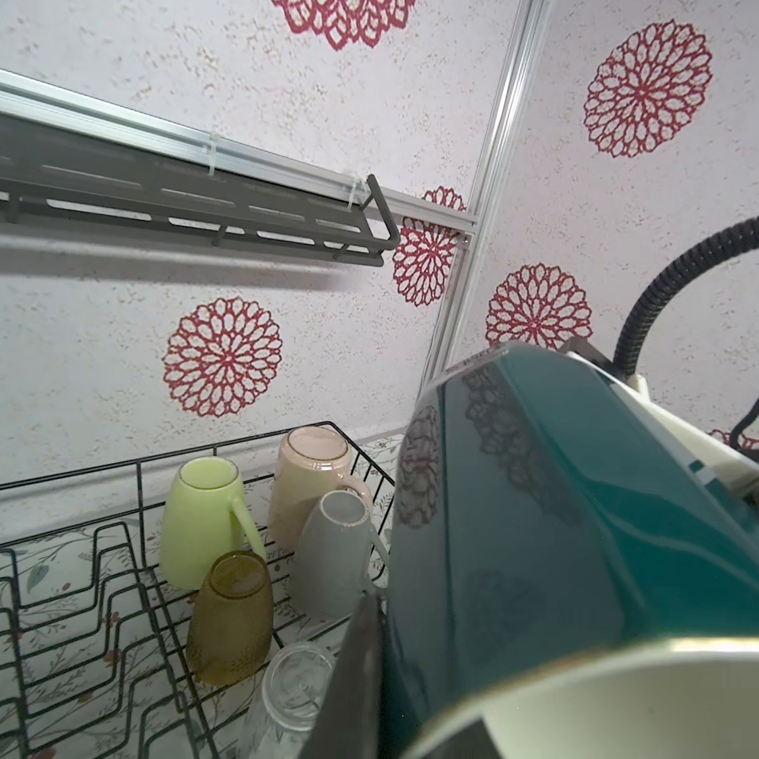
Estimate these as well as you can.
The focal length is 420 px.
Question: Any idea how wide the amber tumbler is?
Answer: 0.06 meters.

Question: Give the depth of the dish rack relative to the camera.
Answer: 0.37 meters.

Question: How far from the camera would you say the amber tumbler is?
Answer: 0.35 meters.

